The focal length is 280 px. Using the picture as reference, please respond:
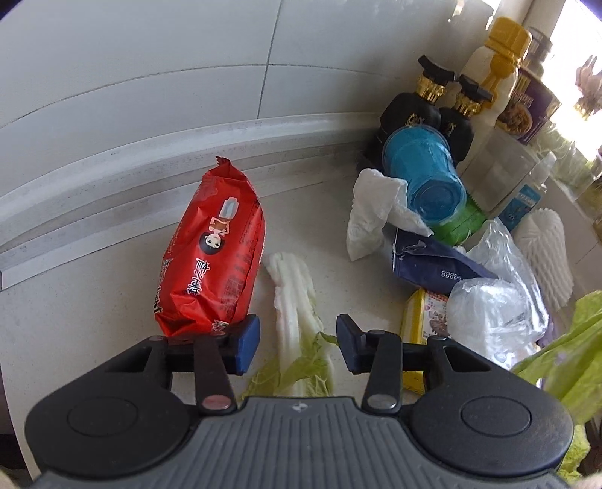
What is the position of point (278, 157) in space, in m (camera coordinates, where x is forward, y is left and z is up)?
(0.237, 0.017, 0.087)

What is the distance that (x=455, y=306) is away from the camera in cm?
16.5

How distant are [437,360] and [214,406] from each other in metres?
0.066

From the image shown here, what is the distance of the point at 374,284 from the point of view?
21.1cm

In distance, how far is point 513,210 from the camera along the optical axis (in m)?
0.280

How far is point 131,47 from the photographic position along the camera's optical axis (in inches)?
4.17

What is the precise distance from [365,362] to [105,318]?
0.511 ft

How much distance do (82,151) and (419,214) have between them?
252 millimetres

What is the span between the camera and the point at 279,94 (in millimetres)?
198

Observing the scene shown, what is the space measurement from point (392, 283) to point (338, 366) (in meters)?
0.087

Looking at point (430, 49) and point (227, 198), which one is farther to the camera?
point (430, 49)

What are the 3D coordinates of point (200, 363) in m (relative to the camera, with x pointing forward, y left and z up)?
(0.074, 0.029, -0.032)

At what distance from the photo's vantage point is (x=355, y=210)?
200mm

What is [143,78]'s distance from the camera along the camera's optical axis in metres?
0.127

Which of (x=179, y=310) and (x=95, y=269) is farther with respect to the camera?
(x=95, y=269)

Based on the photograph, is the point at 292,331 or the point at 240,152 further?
the point at 240,152

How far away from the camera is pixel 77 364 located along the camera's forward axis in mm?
120

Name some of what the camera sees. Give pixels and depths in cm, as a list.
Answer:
- torn dark-blue packet (437,263): 18.6 cm
